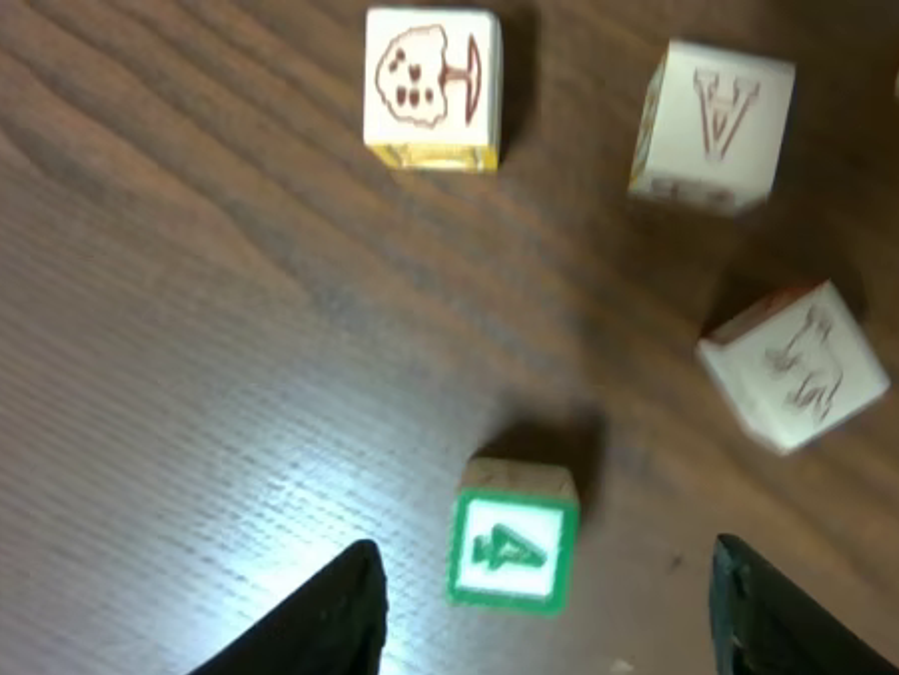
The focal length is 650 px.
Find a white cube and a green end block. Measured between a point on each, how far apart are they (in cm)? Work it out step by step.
White cube: at (432, 48), depth ≈ 14.7 cm
Green end block: at (512, 528), depth ≈ 15.4 cm
Difference across the image ≈ 11.2 cm
Depth difference = 15.4 - 14.7 = 0.7 cm
Straight-line distance = √(difference across the image² + depth difference²) = √(11.2² + 0.7²) = 11.2 cm
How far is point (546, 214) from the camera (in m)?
0.180
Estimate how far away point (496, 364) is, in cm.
18.3
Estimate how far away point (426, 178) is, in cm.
17.9
